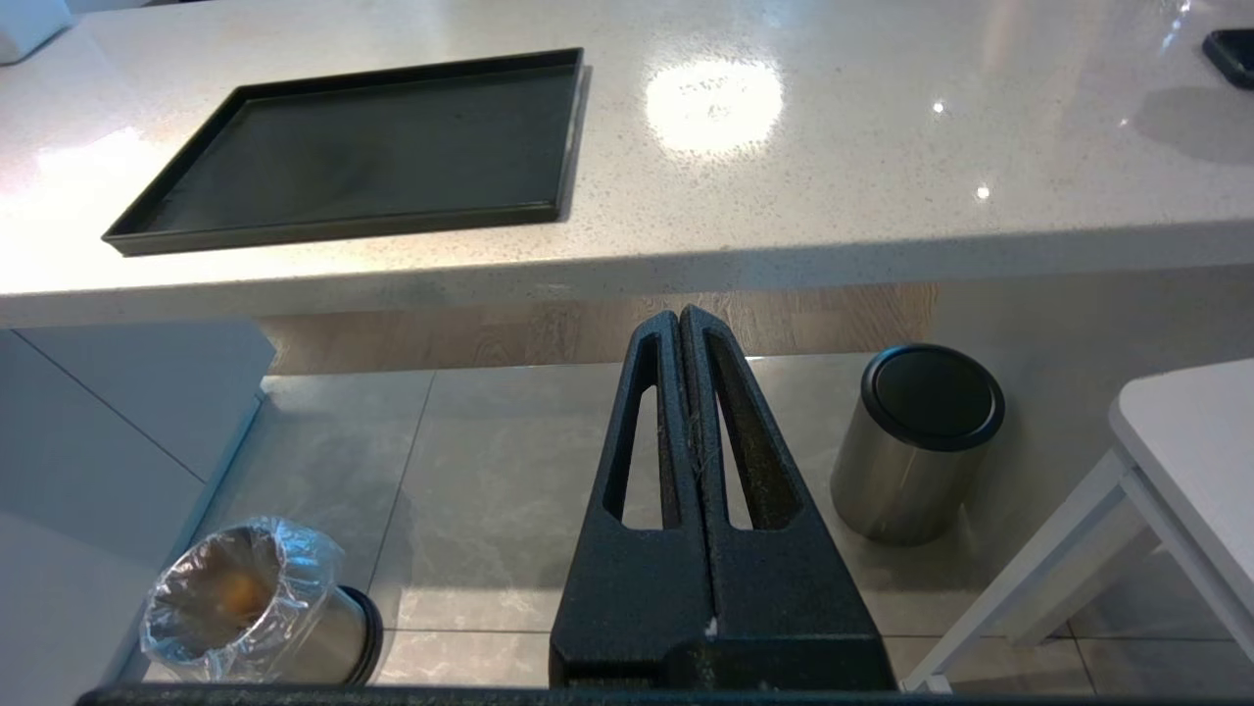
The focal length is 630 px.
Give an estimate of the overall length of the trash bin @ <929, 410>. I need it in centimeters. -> 35.0 centimeters
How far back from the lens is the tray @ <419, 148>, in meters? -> 0.532 meters
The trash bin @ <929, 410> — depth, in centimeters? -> 92.5 centimeters
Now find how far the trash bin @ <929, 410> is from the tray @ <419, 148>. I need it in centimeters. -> 77.5 centimeters
